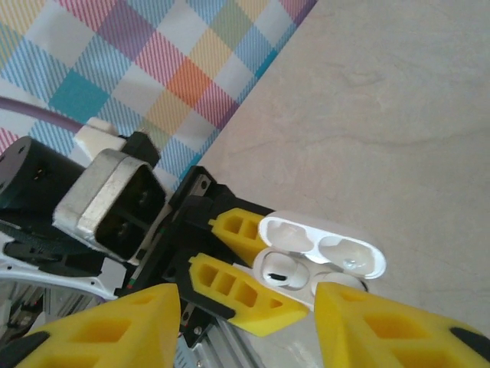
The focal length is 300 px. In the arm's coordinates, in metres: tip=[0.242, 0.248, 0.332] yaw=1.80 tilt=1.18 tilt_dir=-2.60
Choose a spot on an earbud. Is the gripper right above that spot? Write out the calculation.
Earbud: pixel (281, 271)
Going straight down, the gripper lands at: (443, 366)
Error right in the picture ~ -0.014 m
Error up in the picture ~ 0.024 m
Picture right, in the arm's axes = (cos(yaw), sin(yaw)) = (cos(1.80), sin(1.80)) = (-0.227, 0.974)
Picture up, in the arm's axes = (-sin(yaw), cos(yaw)) = (-0.974, -0.227)
Move = error right * picture right + error up * picture up = -0.014 * (-0.227, 0.974) + 0.024 * (-0.974, -0.227) = (-0.020, -0.019) m
Target = tip + move = (0.242, 0.248) + (-0.020, -0.019) = (0.222, 0.229) m
Distance to move = sqrt((-0.020)**2 + (-0.019)**2) = 0.028 m
Lined up (within 0.02 m)? 0.028 >= 0.02, so no
